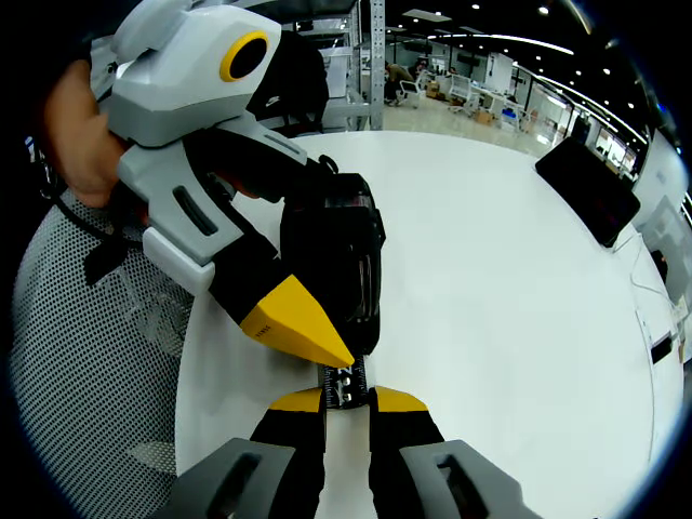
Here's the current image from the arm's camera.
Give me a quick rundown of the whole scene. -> A hand-held gripper with yellow-tipped fingers is holding a black tape measure over a white round-edged table, while a second gripper's jaws at the bottom are at the end of its blade. A flat black rectangular item and some cables are at the right side of the table. Behind is an office-like space with metal shelving, white chairs, desks and ceiling lights.
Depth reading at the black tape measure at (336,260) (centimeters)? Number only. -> 10.6
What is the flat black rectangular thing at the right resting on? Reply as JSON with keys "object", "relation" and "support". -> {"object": "flat black rectangular thing", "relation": "on", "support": "white table"}
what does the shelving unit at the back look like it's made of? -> Metal, by the look of it
